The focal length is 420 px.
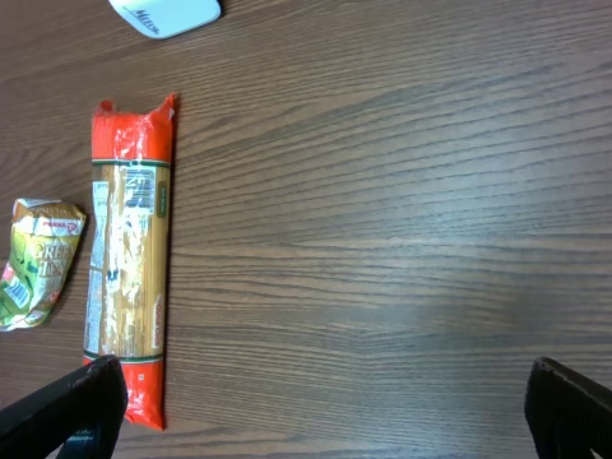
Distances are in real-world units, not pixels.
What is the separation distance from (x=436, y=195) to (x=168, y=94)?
0.277m

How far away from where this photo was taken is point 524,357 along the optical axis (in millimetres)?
290

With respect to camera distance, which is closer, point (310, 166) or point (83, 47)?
point (310, 166)

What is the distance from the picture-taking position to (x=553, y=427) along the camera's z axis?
3.22 inches

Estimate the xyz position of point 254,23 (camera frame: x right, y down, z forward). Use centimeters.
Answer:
(-4.7, -19.0, 38.0)

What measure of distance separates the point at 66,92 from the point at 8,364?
31.8 centimetres

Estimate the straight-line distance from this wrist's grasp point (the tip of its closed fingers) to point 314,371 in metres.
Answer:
0.268

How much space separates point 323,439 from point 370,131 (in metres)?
0.258

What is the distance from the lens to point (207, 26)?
1.312 ft

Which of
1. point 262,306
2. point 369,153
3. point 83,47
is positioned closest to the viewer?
point 369,153

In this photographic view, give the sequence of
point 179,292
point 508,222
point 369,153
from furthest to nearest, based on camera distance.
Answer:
point 179,292
point 369,153
point 508,222

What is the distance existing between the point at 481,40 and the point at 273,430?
36.2 centimetres

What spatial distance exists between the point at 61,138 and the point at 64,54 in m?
0.095

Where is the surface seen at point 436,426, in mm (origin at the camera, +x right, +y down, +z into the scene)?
(100, 151, 311)

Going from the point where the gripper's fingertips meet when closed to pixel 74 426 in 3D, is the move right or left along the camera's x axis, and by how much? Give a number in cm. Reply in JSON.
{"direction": "left", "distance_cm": 4.7}

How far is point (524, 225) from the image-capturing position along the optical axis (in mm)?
292

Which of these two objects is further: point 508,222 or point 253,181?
point 253,181

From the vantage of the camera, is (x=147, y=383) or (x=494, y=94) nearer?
(x=494, y=94)

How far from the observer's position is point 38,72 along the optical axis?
1.588 ft

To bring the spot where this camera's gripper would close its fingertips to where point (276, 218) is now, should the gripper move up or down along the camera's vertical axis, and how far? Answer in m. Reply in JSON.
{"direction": "up", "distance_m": 0.044}

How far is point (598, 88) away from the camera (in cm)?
27.7

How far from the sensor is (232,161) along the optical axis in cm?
38.4

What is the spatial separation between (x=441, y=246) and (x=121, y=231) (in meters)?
0.279

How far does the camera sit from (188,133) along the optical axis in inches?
15.91

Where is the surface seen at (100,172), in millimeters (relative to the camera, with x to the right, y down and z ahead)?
(-190, -53, 391)

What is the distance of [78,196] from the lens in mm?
455

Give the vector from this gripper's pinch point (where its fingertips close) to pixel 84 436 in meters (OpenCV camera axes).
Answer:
(-0.048, 0.007, -0.012)
